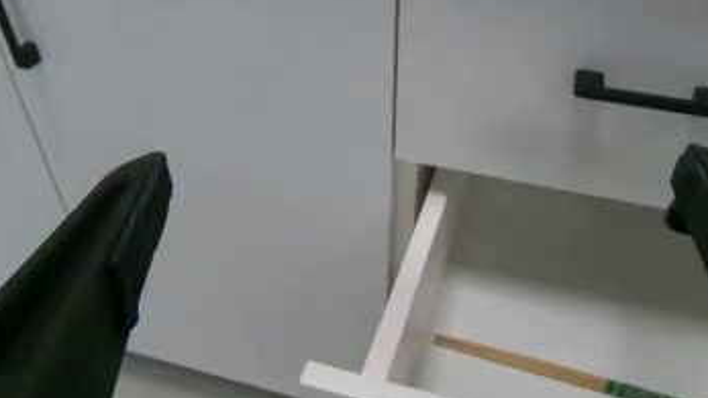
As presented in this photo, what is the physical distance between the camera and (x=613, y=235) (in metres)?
0.741

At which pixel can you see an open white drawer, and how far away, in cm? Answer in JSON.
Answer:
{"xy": [394, 315], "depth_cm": 51.3}

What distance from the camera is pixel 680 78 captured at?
466 millimetres

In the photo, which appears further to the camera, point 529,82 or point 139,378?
point 139,378

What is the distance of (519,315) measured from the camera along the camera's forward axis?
0.670 metres

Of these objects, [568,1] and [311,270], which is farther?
[311,270]

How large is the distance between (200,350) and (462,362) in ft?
1.262

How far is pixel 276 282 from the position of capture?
73.6 cm

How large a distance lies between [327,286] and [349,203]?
0.407 feet

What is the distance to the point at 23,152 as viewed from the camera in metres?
0.729

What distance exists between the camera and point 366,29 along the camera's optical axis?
1.692 feet

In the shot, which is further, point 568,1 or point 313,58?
point 313,58

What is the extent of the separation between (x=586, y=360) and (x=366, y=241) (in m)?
0.240

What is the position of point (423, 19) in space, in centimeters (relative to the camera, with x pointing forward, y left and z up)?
(49.6, -5.1, 13.1)

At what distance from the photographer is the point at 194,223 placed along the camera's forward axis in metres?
0.715

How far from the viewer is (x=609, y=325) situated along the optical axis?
0.660m

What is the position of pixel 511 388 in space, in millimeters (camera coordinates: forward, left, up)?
(611, -145, -176)

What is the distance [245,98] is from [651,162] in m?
0.340
